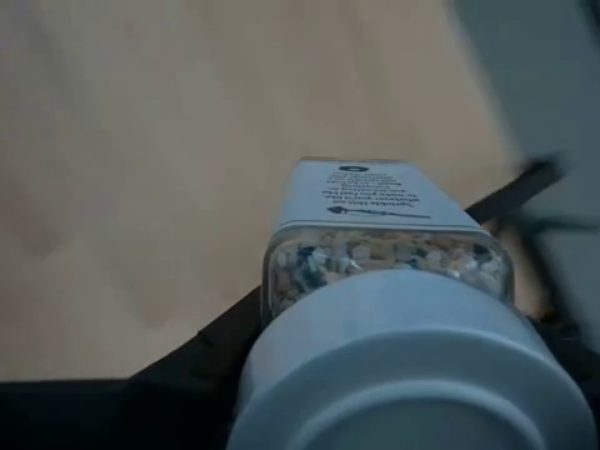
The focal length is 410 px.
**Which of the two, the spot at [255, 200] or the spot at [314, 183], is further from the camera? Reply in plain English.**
The spot at [255, 200] is further away.

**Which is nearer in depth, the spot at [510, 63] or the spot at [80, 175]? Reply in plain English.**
The spot at [80, 175], I think.

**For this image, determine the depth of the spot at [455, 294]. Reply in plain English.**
Estimated at 5.9 centimeters.

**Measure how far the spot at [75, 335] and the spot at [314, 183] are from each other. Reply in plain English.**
Around 33.6 centimeters.

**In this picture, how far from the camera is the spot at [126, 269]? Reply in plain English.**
I'd say 36.3 centimeters.

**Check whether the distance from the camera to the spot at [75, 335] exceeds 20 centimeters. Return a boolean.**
True

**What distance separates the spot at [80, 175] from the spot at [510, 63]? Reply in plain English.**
roughly 121.4 centimeters

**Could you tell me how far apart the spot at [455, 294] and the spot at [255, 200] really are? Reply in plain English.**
Close to 32.2 centimeters.

